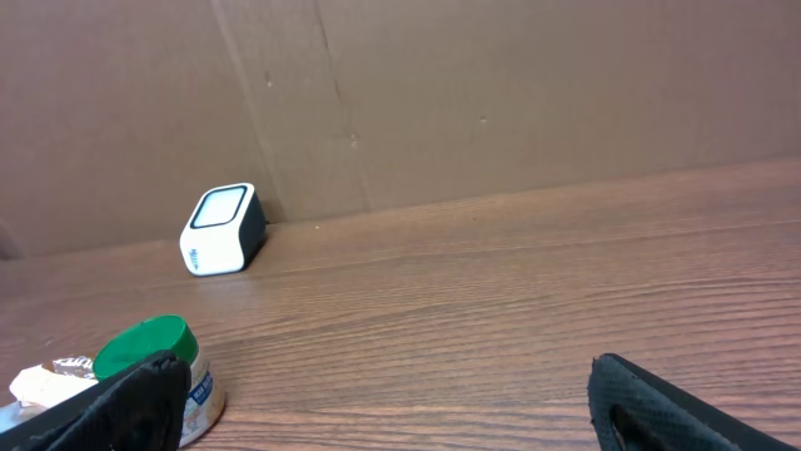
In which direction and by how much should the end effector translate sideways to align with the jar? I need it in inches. 7.1 inches to the left
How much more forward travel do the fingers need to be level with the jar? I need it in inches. 6.9 inches
